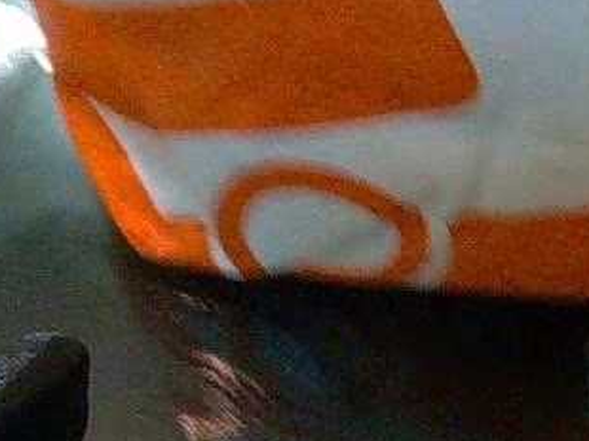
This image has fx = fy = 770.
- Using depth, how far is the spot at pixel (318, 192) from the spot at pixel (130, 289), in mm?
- roughly 73 millimeters
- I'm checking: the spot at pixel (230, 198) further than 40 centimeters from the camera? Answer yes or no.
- no
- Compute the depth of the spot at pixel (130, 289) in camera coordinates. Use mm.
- roughly 224 millimeters
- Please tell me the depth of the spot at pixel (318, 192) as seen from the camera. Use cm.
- roughly 18.3 centimeters
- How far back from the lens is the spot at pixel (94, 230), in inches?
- roughly 9.3 inches
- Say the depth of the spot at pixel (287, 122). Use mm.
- roughly 169 millimeters
